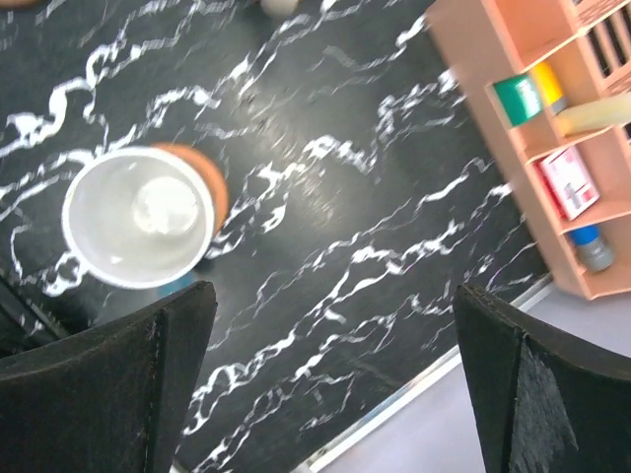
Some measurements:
How far apart, point to point, are the point at [56, 43] and the point at [152, 197]? Use inches. Leave out the unit.
5
How far apart, point to point, are the point at [279, 312] and the point at [210, 429]? Use inches. Leave out the unit.
5
How far apart, point to point, are the point at [10, 224] and the point at [179, 395]? Use inches. Leave out the unit.
12
